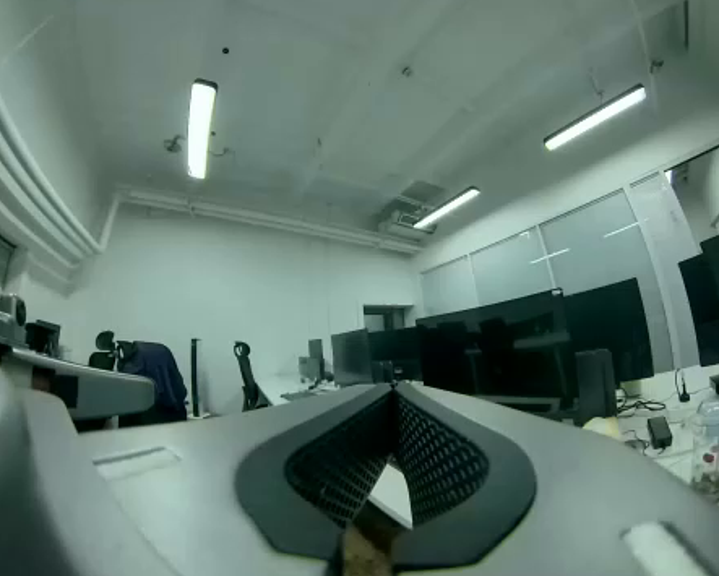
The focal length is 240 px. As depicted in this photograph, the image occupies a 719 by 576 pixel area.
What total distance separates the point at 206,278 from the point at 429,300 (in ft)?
11.42

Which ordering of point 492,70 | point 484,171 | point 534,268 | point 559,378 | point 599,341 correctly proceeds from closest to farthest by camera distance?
point 559,378 → point 599,341 → point 492,70 → point 534,268 → point 484,171

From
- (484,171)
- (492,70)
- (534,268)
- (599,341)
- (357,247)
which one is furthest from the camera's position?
(357,247)

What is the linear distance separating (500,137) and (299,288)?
11.711 feet

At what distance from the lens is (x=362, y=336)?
1351mm

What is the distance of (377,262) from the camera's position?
4362 mm

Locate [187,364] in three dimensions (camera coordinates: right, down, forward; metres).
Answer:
(-2.060, 0.923, 2.666)

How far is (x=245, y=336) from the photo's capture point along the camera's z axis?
3087 mm

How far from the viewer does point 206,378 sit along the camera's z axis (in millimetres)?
2748

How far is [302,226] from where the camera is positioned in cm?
342.4

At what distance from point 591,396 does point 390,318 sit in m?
4.07

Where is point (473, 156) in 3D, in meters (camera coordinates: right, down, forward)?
(1.629, -1.933, 3.037)

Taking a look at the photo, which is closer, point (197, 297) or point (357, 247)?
point (197, 297)

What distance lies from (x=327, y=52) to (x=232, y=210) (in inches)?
85.84

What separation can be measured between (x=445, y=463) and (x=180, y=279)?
356.1 cm

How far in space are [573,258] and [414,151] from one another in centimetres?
247.1

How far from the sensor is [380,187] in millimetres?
3585

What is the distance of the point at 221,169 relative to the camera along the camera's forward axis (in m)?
2.94

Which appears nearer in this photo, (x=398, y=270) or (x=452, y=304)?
(x=452, y=304)

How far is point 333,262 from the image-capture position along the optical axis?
3.94m

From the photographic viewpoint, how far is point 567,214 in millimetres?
2232

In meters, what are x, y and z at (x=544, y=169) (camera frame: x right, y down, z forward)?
(2.397, -1.546, 2.432)

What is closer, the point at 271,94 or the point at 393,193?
the point at 271,94
